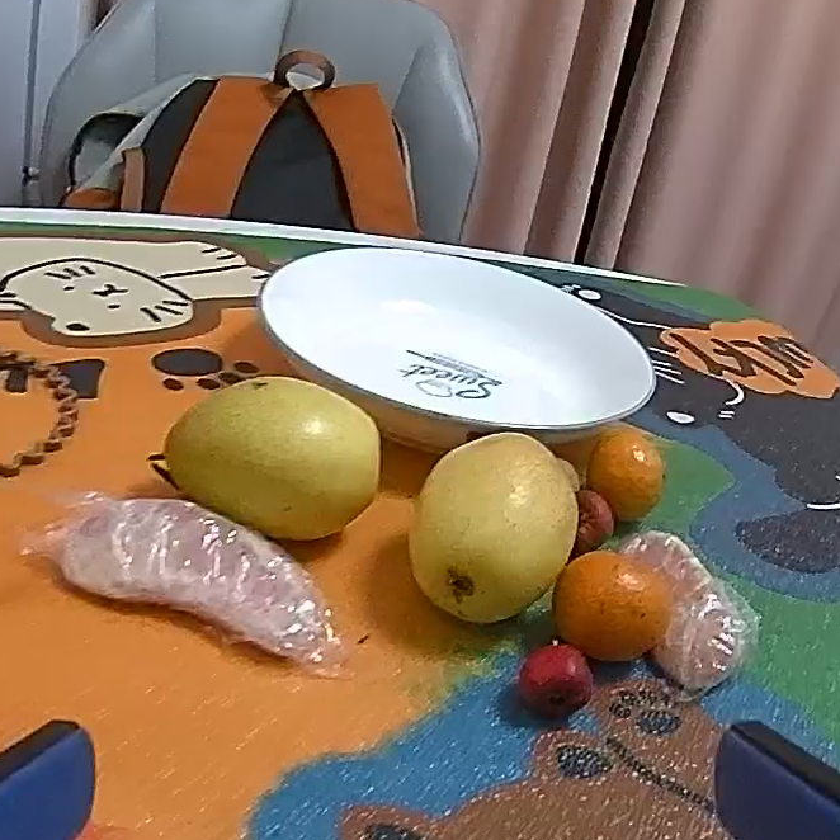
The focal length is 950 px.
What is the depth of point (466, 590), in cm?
32.4
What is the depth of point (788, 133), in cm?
179.3
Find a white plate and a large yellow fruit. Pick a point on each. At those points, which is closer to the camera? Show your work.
White plate: pixel (451, 348), depth ~ 52.6 cm
Large yellow fruit: pixel (492, 532), depth ~ 31.9 cm
Comparison: 31.9 < 52.6
Closer to the camera: large yellow fruit
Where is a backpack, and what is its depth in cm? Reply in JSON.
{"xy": [281, 147], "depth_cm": 88.8}
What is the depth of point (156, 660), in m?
0.302
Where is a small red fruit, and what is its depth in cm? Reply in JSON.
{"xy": [556, 680], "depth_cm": 30.6}
